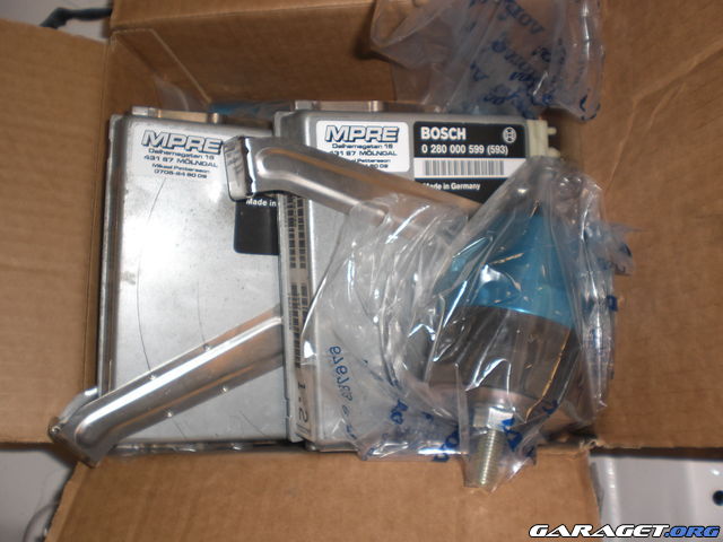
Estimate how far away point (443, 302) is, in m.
0.38
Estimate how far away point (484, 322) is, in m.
0.38
